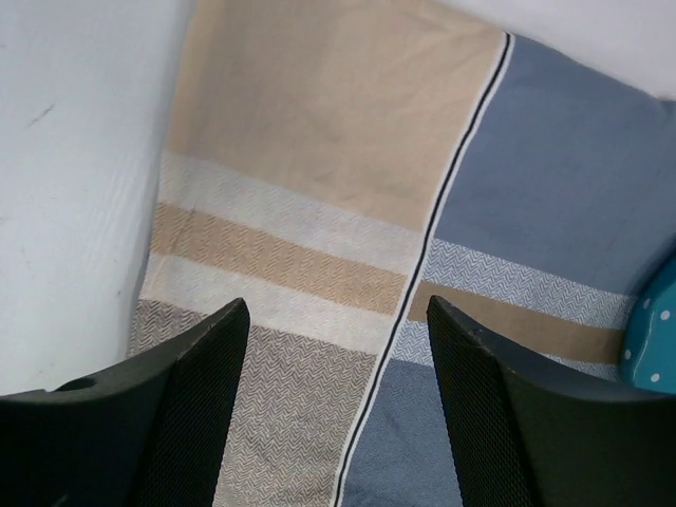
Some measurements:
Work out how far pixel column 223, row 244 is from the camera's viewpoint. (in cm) 21.8 centimeters.
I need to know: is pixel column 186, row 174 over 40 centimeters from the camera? Nope.
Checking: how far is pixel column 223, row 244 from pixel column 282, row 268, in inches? 1.3 inches.
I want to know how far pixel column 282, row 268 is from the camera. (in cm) 22.5 centimeters.
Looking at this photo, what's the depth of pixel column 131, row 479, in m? 0.069 meters.
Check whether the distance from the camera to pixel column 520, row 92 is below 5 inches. Nope.
